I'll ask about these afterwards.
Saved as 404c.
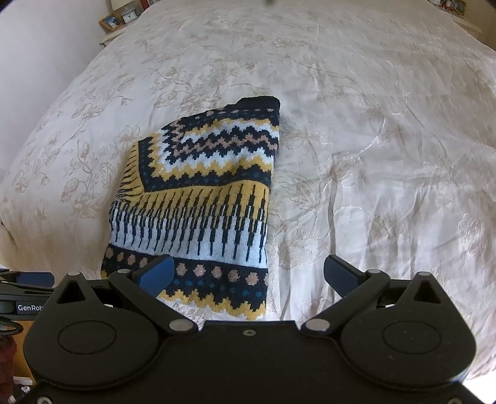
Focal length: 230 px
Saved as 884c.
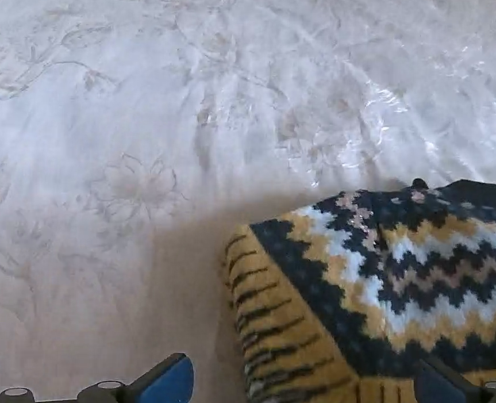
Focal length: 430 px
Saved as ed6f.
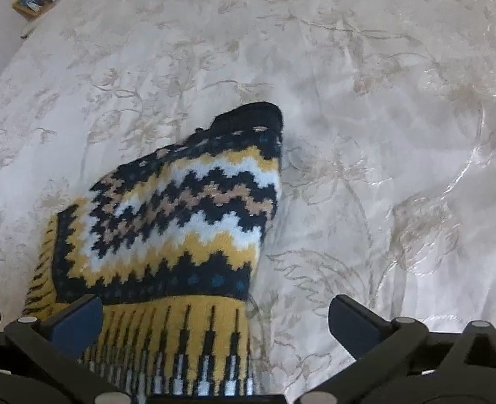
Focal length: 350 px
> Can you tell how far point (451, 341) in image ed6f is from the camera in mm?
76 mm
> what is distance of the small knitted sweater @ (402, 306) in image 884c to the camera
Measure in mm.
210 mm
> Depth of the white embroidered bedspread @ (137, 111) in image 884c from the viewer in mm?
339 mm
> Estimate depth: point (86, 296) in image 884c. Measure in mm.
235 mm
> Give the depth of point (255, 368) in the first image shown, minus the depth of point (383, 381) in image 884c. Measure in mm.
-135 mm
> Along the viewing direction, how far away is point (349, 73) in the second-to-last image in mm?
407 mm
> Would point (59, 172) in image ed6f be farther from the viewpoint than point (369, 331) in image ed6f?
yes
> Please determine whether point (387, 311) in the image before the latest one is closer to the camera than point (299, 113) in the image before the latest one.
yes
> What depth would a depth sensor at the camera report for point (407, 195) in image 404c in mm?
224 mm
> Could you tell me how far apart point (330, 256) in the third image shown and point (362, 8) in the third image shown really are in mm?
294 mm
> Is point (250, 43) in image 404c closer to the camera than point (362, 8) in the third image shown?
no
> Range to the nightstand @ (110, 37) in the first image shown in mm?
1079 mm
